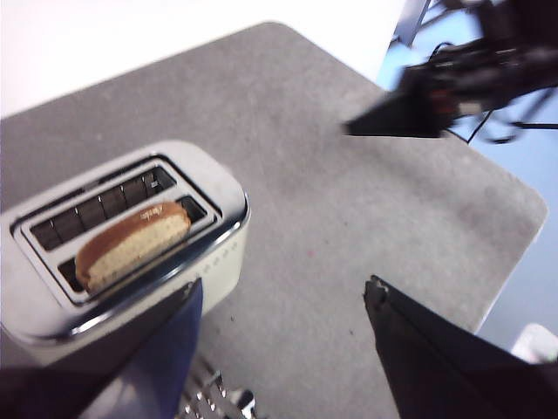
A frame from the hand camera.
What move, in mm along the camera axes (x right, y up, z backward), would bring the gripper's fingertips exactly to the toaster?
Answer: (-191, -63, -195)
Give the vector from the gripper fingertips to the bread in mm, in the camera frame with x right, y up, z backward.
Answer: (-128, 1, -206)
